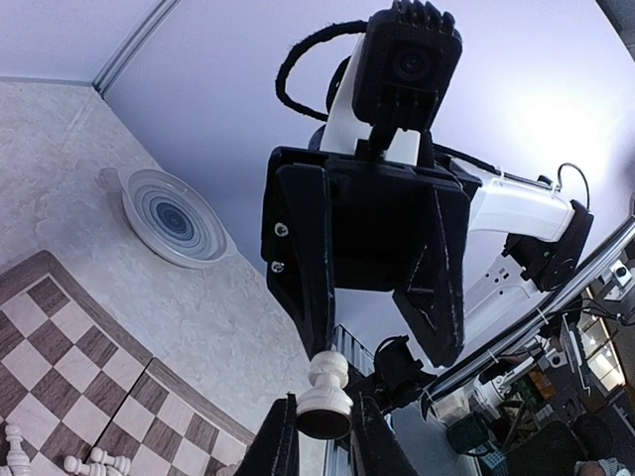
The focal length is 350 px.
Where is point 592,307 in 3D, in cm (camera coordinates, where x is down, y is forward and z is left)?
(16.2, 63.8, -64.4)

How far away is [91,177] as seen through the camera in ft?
1.329

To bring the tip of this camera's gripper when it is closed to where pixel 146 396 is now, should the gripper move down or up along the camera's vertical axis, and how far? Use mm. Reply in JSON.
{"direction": "down", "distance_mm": 80}

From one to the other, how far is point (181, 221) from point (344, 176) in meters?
0.412

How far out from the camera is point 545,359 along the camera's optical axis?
746 millimetres

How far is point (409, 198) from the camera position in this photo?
0.164m

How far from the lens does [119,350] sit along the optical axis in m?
0.257

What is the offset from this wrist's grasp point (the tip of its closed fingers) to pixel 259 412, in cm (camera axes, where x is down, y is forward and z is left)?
(15.3, 28.1, 7.1)

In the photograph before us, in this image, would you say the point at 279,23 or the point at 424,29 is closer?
the point at 424,29

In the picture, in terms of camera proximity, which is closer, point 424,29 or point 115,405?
point 424,29

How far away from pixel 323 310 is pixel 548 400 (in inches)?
163.11

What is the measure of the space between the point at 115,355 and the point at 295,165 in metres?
0.227

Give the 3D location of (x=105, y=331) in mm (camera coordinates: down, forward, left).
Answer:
(80, 258, 184)

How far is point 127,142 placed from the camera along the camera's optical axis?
54.1 centimetres

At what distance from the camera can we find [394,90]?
12.7 centimetres

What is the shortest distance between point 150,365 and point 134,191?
274 mm

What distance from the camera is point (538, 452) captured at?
4.504 ft

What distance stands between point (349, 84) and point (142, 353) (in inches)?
10.80

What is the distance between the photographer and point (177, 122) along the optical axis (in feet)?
2.084

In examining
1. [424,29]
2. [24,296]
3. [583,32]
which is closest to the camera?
[424,29]

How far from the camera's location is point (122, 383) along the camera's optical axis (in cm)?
23.8

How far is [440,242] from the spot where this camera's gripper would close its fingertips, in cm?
8.4

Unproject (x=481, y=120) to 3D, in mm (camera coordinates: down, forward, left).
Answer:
(-219, 576, -301)

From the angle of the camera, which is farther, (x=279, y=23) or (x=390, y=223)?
(x=279, y=23)

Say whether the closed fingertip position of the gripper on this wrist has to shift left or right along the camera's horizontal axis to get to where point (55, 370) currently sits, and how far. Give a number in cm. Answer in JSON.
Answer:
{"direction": "left", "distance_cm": 19.5}

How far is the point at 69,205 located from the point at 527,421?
4.160m

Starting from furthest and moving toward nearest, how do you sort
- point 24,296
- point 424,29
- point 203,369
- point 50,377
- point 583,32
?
point 583,32 → point 203,369 → point 24,296 → point 50,377 → point 424,29
